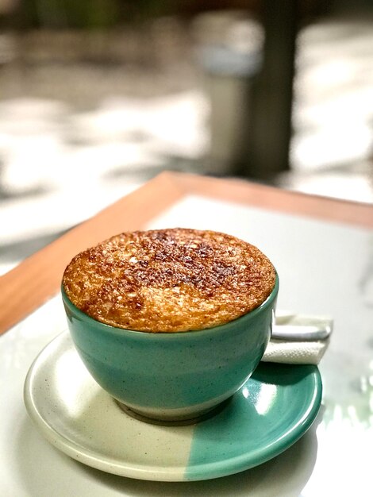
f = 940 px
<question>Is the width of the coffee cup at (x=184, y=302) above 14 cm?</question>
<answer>No</answer>
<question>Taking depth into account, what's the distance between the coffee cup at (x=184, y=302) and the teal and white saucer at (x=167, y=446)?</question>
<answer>7.0 cm</answer>
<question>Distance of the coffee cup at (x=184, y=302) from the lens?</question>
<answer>43.6 cm</answer>
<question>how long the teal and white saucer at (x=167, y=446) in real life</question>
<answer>13.6 cm</answer>
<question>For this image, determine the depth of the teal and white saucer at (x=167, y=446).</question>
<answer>44.5 cm</answer>
